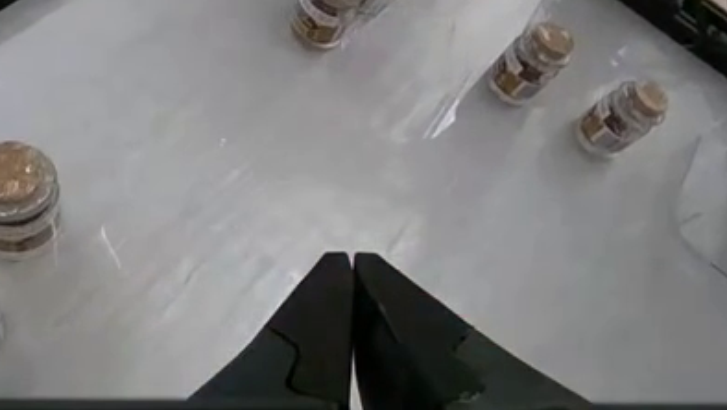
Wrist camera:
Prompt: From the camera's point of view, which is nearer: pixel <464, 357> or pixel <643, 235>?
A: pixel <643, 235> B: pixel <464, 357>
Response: B: pixel <464, 357>

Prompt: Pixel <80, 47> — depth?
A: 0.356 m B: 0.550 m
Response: A: 0.356 m

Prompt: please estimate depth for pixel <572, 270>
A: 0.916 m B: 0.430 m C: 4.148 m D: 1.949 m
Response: B: 0.430 m

